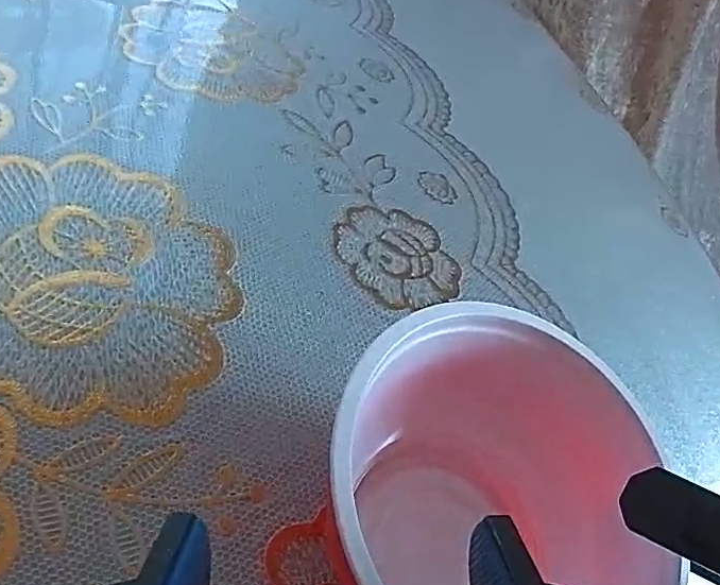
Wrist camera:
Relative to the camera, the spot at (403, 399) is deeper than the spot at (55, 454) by 1 inch.
